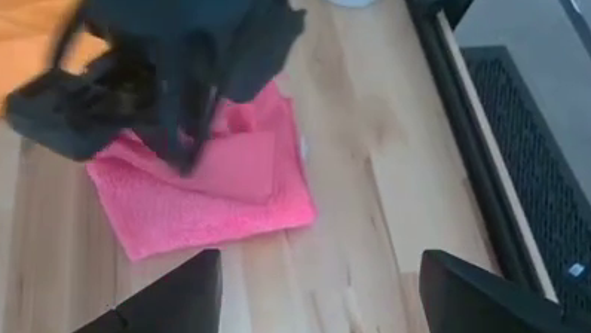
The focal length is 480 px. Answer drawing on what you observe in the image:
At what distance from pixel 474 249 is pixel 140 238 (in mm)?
288

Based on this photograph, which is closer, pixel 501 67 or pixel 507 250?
pixel 507 250

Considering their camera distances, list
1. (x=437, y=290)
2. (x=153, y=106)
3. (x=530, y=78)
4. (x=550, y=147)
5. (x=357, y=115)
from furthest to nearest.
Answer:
(x=530, y=78) > (x=550, y=147) > (x=357, y=115) > (x=153, y=106) > (x=437, y=290)

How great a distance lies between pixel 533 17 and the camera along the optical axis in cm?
199.0

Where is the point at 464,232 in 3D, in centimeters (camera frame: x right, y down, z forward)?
(15.2, 6.0, 43.9)

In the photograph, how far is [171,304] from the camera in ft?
0.24

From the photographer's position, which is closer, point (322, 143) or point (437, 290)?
point (437, 290)

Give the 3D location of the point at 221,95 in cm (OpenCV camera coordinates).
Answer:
(-3.8, -3.6, 24.9)

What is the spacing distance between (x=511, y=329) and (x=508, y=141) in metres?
0.87

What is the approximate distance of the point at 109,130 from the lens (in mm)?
229

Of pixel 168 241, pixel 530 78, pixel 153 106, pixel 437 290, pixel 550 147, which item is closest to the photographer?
pixel 437 290

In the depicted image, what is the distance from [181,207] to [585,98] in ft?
6.14

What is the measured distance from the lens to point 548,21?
6.541 ft

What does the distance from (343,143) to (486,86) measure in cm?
57.2

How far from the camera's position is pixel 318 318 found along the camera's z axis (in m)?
0.38

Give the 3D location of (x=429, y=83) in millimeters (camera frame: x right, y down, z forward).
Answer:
(142, -87, 520)

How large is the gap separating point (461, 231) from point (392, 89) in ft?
0.53

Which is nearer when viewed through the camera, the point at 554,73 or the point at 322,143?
the point at 322,143

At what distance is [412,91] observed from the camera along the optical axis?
1.673ft

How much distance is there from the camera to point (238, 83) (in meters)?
0.25

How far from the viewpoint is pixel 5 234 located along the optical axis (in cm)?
35.5

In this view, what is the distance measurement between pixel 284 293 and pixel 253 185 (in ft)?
0.29

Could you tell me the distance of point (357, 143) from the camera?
46.3 cm
